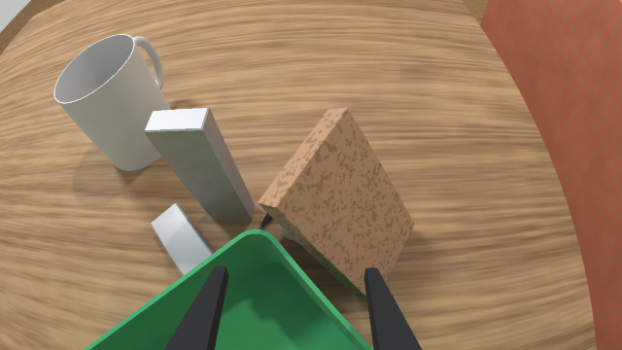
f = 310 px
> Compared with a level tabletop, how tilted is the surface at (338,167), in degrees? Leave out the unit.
55
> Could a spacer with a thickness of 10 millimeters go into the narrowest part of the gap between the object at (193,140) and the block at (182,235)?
yep
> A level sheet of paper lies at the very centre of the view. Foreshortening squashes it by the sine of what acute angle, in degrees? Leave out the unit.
60
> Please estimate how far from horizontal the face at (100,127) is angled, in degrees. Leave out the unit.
90
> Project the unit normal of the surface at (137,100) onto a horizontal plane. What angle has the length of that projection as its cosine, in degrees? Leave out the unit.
0
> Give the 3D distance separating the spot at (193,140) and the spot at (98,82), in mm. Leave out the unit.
207
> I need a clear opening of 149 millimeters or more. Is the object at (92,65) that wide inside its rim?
nope
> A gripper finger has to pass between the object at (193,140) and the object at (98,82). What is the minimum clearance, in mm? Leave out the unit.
85
